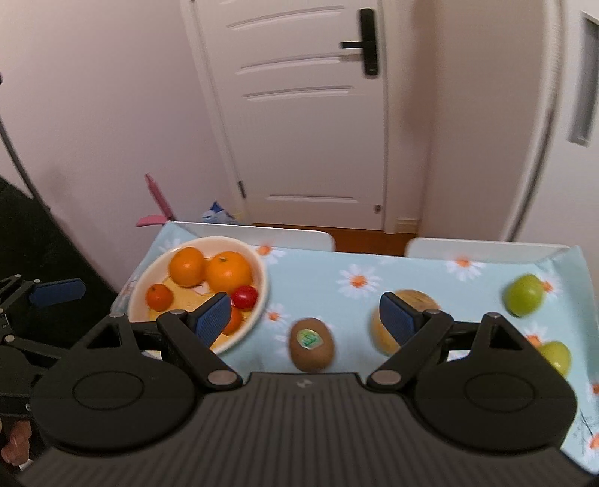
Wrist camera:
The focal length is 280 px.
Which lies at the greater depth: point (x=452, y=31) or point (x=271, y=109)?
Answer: Point (x=271, y=109).
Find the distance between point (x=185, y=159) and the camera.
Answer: 1.14 m.
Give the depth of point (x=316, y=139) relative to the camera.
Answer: 1.24 m.
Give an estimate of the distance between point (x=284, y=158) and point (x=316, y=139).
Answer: 0.20 m.
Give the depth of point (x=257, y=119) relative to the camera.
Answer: 1.23 m.
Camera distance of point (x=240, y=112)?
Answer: 1.22 m.
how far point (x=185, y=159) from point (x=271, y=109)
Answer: 0.45 m.
